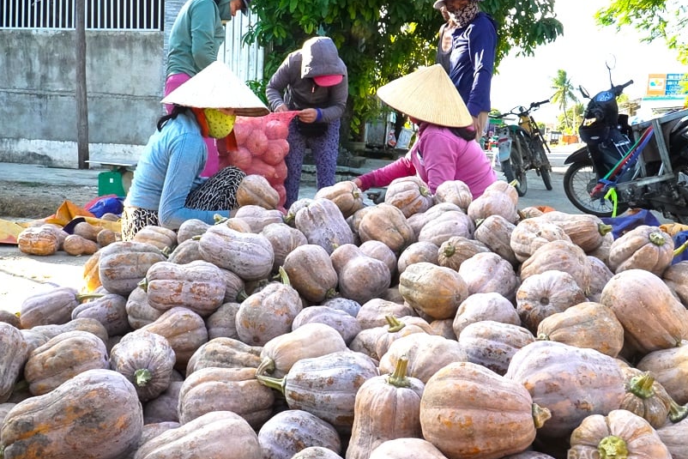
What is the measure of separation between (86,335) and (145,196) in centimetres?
232

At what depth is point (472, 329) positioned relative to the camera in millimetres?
2332

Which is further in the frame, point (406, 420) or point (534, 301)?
point (534, 301)

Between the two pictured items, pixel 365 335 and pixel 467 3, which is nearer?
pixel 365 335

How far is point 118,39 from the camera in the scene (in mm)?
13371

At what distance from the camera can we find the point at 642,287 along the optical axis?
2482 millimetres

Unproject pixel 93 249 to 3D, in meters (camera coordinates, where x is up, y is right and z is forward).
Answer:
(-0.18, -2.28, 6.24)

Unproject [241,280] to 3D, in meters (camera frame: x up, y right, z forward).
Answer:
(-0.21, -0.43, 2.93)

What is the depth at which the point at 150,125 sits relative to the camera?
43.9 ft

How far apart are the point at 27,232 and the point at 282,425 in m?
4.96

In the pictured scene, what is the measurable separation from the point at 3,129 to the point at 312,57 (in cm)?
1015

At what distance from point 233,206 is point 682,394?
115 inches

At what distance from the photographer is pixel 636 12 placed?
1969cm

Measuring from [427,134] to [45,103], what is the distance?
1117cm

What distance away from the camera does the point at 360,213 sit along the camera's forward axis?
3.62 m

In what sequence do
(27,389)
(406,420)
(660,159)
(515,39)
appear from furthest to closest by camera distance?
(515,39)
(660,159)
(27,389)
(406,420)

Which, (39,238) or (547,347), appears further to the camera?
(39,238)

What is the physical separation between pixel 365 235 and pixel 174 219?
4.64ft

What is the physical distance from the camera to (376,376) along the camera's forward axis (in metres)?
2.09

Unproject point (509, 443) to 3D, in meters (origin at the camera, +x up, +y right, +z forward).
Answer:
(-0.52, 0.40, 1.73)

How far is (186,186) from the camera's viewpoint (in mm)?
4398

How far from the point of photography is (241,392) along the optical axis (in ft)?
6.97

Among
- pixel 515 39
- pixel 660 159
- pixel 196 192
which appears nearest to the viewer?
pixel 196 192
